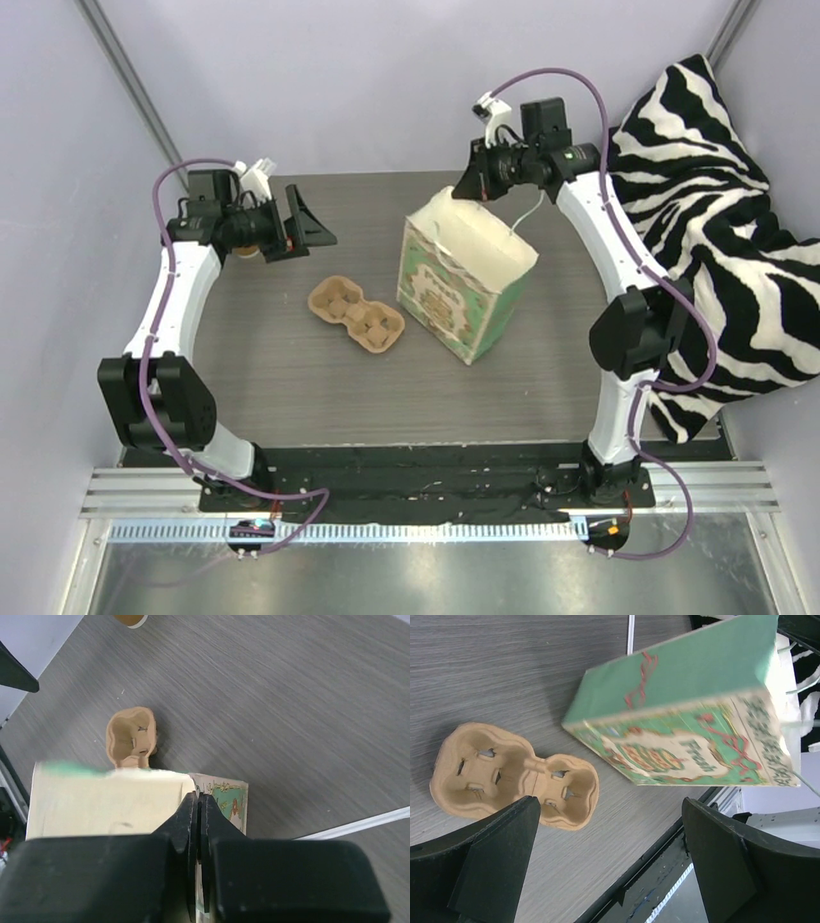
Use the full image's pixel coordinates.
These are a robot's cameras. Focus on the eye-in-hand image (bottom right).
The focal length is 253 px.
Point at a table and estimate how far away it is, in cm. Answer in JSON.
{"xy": [610, 807], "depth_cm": 47.2}
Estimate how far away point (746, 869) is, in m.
0.078
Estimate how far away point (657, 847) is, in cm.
59.7
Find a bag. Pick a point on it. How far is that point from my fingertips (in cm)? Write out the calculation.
Where the fingertips would meet: pixel (610, 801), depth ≈ 14.9 cm
Bag: pixel (685, 711), depth ≈ 25.4 cm
Ahead = object depth − fingertip depth = 25.4 − 14.9 = 10.5 cm
Right of the fingertips ≈ 7.4 cm
Down from the fingertips ≈ -7.8 cm
Total distance = √(ahead² + right² + down²) = √(10.5² + 7.4² + (-7.8)²) = 15.0 cm
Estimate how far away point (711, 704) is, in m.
0.233
